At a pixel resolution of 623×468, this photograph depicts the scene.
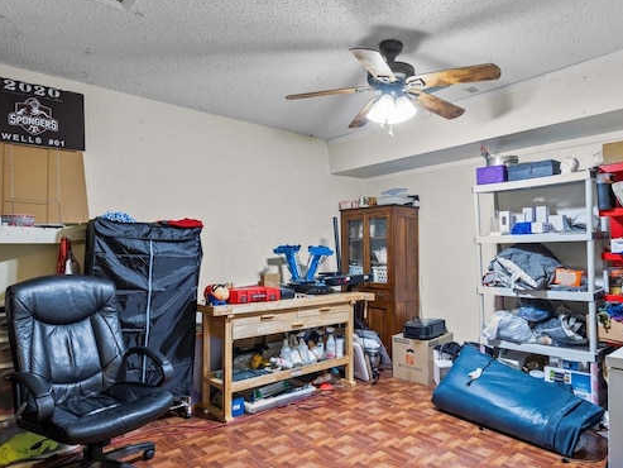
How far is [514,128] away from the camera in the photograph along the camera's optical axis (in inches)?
121

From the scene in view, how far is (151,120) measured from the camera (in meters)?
3.46

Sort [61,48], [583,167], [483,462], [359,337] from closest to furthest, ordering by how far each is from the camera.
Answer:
[483,462] < [61,48] < [583,167] < [359,337]

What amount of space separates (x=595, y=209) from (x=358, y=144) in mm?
2302

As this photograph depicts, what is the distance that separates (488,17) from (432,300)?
9.10 ft

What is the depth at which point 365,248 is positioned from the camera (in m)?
4.34

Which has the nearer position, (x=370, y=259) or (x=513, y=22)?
(x=513, y=22)

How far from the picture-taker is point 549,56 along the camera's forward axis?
2.60 m

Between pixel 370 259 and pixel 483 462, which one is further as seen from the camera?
pixel 370 259

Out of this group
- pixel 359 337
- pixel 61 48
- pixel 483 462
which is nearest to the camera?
pixel 483 462

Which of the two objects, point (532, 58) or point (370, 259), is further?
point (370, 259)

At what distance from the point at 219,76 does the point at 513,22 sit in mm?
1951

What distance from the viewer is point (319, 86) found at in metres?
3.16

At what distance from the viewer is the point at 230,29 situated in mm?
2378

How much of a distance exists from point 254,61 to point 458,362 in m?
2.63

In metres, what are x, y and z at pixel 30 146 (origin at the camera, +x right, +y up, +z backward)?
(-1.89, 0.59, -2.90)

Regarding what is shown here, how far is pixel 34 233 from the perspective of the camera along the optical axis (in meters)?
2.60

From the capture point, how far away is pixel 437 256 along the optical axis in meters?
4.17

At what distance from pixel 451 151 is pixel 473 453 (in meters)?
2.48

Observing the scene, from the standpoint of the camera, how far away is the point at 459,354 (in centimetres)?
312

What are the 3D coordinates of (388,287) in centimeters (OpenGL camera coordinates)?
(79, -55, -409)

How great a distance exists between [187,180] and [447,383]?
272 centimetres

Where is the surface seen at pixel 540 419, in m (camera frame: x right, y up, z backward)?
(1.41, -1.14, -2.38)
